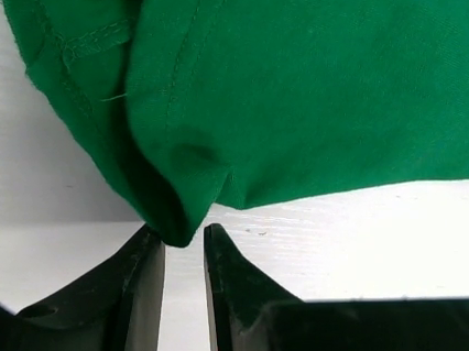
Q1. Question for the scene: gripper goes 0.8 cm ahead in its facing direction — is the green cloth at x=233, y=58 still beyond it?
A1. Yes

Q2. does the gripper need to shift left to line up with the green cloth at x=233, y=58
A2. No

